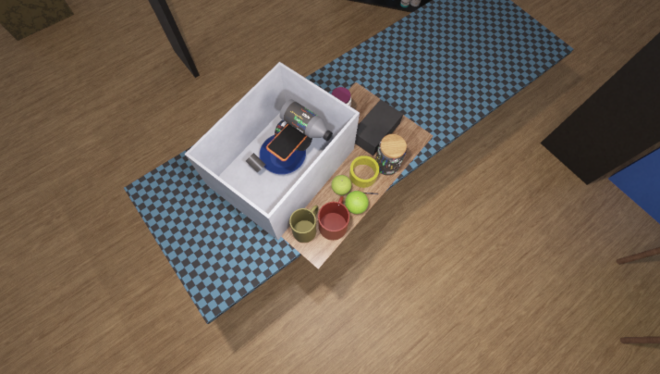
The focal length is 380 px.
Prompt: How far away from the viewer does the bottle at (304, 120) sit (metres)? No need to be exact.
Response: approximately 1.1 metres

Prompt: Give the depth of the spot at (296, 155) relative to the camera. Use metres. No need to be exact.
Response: approximately 1.3 metres

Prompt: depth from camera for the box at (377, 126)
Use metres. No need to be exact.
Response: approximately 1.2 metres

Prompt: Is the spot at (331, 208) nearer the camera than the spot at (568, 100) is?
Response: yep

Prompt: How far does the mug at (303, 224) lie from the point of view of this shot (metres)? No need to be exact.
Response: approximately 1.2 metres

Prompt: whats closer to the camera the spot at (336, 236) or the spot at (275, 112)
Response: the spot at (336, 236)

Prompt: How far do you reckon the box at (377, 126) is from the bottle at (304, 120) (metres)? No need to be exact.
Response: approximately 0.3 metres

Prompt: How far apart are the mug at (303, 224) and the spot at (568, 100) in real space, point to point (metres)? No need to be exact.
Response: approximately 2.0 metres

